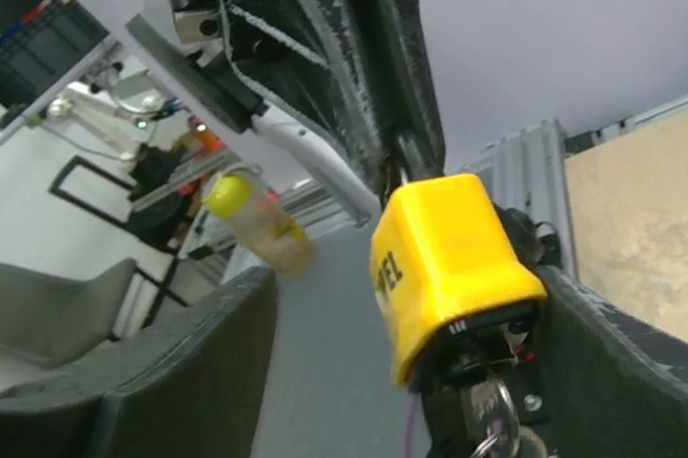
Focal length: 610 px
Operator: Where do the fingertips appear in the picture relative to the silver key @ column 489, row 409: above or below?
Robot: above
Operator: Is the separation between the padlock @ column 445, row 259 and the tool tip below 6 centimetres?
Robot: yes
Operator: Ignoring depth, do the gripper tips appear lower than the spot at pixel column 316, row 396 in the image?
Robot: no
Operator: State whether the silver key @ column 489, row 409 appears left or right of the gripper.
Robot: right
